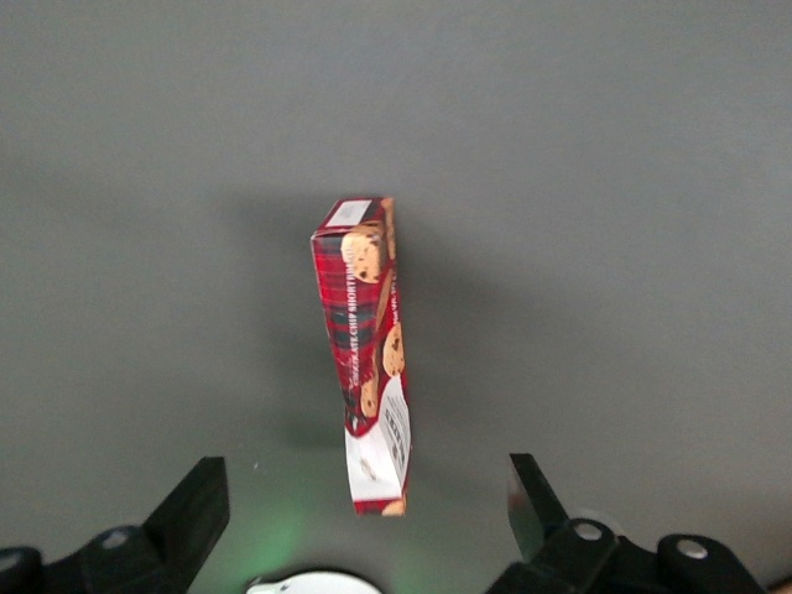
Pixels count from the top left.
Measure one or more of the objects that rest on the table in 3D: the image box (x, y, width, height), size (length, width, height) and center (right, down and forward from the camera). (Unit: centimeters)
1. red cookie box: [312, 197, 99, 319]; [23.3, 4.6, 9.0]; [-1.7, 4.9, 35.9] cm

